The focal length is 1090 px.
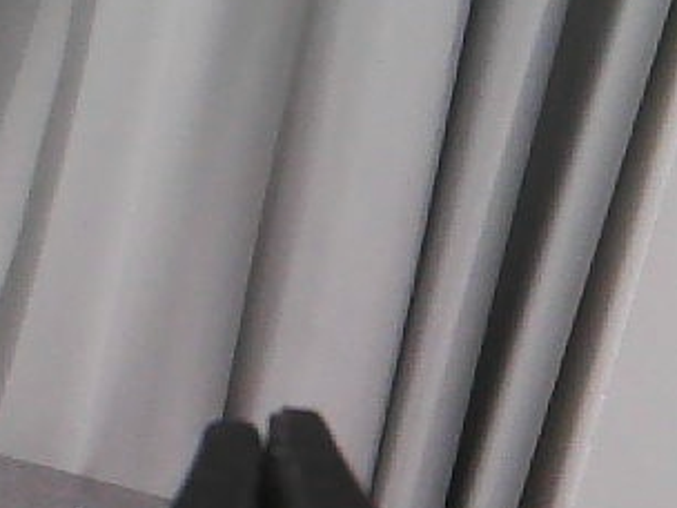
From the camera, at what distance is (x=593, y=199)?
30.32 inches

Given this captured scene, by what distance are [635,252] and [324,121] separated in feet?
0.770

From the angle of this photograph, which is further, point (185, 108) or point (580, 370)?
point (580, 370)

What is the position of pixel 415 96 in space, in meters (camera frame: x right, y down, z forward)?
(0.053, -0.108, 0.746)

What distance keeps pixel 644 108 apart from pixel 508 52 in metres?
0.107

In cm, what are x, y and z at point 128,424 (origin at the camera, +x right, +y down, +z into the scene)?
(-14.7, 11.9, 76.2)

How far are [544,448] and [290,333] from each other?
7.86 inches

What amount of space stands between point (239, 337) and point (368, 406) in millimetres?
105

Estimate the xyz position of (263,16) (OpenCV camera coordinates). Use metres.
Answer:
(-0.051, -0.164, 0.744)

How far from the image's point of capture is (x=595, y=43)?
770 millimetres

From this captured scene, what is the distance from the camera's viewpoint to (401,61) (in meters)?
0.749

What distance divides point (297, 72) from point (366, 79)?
2.01 inches

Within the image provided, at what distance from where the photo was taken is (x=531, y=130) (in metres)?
0.767

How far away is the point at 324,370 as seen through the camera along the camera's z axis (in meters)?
0.777

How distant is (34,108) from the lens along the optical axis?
772 millimetres

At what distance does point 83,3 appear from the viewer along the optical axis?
0.778m

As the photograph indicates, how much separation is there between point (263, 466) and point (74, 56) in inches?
28.49

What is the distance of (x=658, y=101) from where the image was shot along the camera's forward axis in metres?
0.775

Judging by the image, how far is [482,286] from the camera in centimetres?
77.2
